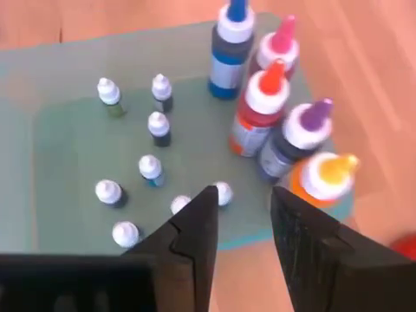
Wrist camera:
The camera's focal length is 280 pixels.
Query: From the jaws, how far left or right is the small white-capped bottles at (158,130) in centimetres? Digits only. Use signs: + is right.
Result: -5.9
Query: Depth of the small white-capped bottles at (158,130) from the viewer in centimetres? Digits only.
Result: 23.6
